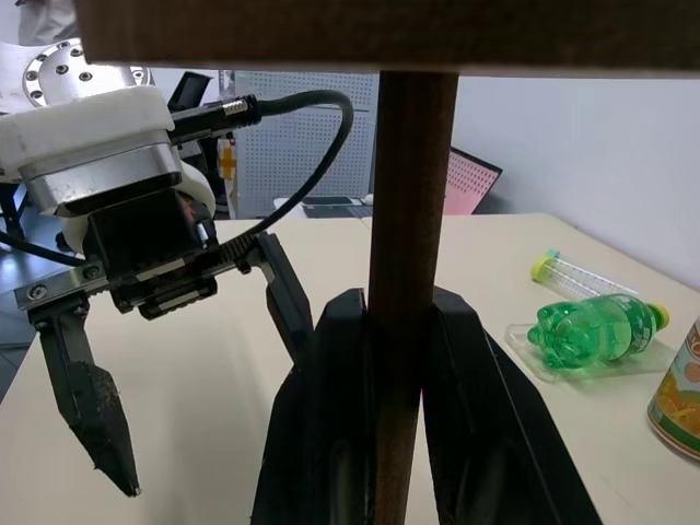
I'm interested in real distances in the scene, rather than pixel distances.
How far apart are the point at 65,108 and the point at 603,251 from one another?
28.60 inches

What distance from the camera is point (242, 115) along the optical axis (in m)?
0.180

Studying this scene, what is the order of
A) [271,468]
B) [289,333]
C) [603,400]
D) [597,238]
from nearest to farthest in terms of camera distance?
[271,468] → [289,333] → [603,400] → [597,238]

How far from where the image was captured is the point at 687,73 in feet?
0.178

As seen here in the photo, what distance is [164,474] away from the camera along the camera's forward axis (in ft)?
0.827

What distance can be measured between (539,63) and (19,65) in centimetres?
19.2

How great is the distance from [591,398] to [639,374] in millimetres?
73

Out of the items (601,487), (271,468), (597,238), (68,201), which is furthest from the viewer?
(597,238)

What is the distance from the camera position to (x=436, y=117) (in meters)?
0.066

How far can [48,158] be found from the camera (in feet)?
0.388

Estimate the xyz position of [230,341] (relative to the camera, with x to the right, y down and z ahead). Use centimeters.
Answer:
(-9.6, 6.7, 36.5)

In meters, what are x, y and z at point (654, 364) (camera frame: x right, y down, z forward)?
(0.291, 0.096, 0.400)

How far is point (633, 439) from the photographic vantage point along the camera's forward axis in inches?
12.52

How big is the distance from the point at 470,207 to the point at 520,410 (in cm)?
88.3

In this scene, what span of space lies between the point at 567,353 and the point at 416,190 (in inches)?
14.09

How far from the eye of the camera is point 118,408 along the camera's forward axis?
157mm

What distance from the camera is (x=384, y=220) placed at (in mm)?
73

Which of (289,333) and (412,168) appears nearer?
(412,168)

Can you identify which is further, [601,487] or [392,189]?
[601,487]

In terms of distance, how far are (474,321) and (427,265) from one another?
13 mm

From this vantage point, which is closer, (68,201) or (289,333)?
(68,201)

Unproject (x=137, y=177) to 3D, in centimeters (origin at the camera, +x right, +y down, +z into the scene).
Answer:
(-6.3, -2.6, 13.1)

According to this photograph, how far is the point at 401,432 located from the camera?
8.8 centimetres
